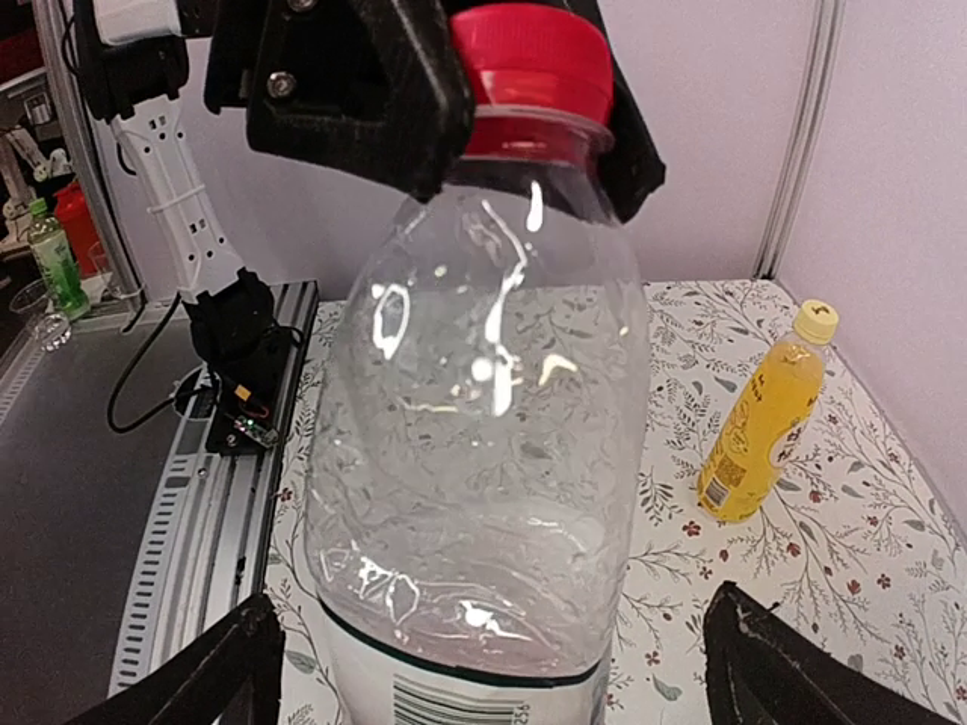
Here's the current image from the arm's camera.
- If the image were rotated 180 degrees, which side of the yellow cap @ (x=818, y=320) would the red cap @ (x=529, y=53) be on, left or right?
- right
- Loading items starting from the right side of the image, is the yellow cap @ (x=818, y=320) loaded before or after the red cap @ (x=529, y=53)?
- before
